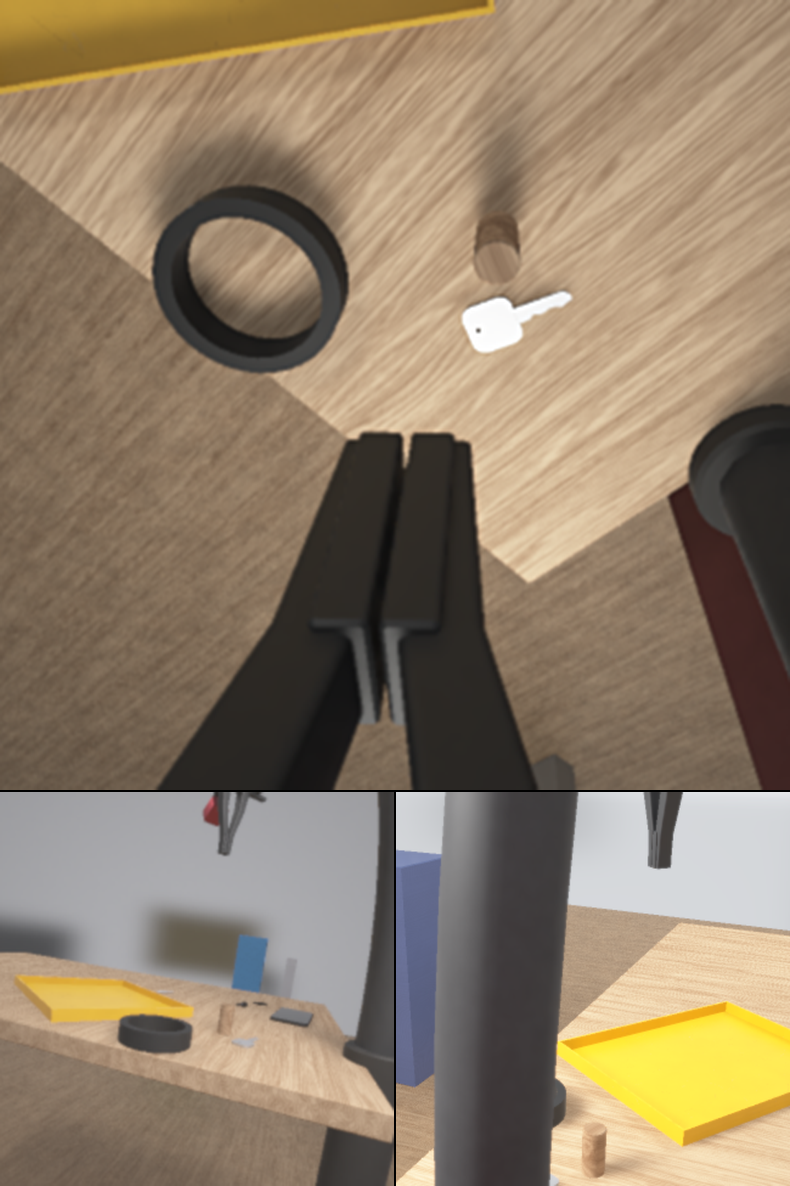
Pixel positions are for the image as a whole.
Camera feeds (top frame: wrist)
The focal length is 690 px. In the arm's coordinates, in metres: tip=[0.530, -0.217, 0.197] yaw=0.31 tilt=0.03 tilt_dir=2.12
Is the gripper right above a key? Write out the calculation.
Key: at (505, 319)
Going straight down, the gripper lands at: (474, 114)
Error right in the picture ≈ 0.017 m
Error up in the picture ≈ -0.103 m
Picture right, in the arm's axes = (cos(yaw), sin(yaw)) = (cos(0.31), sin(0.31)) = (0.952, 0.305)
Picture up, in the arm's axes = (-sin(yaw), cos(yaw)) = (-0.305, 0.952)
Move = error right × picture right + error up × picture up = 0.017 × (0.952, 0.305) + (-0.103) × (-0.305, 0.952) = (0.048, -0.093) m
Target = tip + move = (0.530, -0.217) + (0.048, -0.093) = (0.578, -0.310) m
Length of the move = √(0.048² + (-0.093)²) = 0.105 m
Lined up (within 0.02 m)? 0.105 ≥ 0.02, so no
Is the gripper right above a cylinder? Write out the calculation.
Cylinder: at (496, 249)
Going straight down, the gripper lands at: (474, 114)
Error right in the picture ≈ 0.012 m
Error up in the picture ≈ -0.049 m
Picture right, in the arm's axes = (cos(yaw), sin(yaw)) = (cos(0.31), sin(0.31)) = (0.952, 0.305)
Picture up, in the arm's axes = (-sin(yaw), cos(yaw)) = (-0.305, 0.952)
Move = error right × picture right + error up × picture up = 0.012 × (0.952, 0.305) + (-0.049) × (-0.305, 0.952) = (0.026, -0.043) m
Target = tip + move = (0.530, -0.217) + (0.026, -0.043) = (0.556, -0.260) m
Length of the move = √(0.026² + (-0.043)²) = 0.050 m
Lined up (within 0.02 m)? 0.050 ≥ 0.02, so no
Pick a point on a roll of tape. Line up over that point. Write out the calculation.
Roll of tape: at (213, 328)
Going straight down, the gripper lands at: (474, 114)
Error right in the picture ≈ -0.140 m
Error up in the picture ≈ -0.107 m
Picture right, in the arm's axes = (cos(yaw), sin(yaw)) = (cos(0.31), sin(0.31)) = (0.952, 0.305)
Picture up, in the arm's axes = (-sin(yaw), cos(yaw)) = (-0.305, 0.952)
Move = error right × picture right + error up × picture up = -0.140 × (0.952, 0.305) + (-0.107) × (-0.305, 0.952) = (-0.101, -0.145) m
Target = tip + move = (0.530, -0.217) + (-0.101, -0.145) = (0.429, -0.362) m
Length of the move = √((-0.101)² + (-0.145)²) = 0.177 m
Lined up before the move (within 0.02 m)? 0.177 ≥ 0.02, so no
